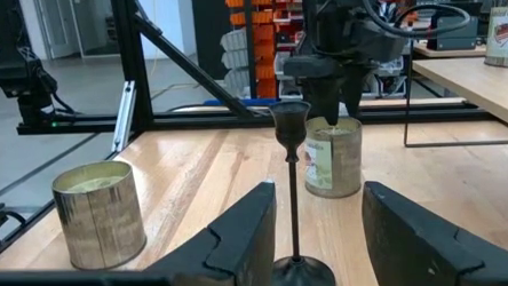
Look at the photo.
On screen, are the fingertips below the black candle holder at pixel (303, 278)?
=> No.
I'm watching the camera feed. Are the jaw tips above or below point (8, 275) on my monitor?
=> In the image, the jaw tips are above point (8, 275).
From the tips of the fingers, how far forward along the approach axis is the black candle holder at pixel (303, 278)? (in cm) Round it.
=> Approximately 16 centimeters.
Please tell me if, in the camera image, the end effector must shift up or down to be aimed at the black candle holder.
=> Go down.
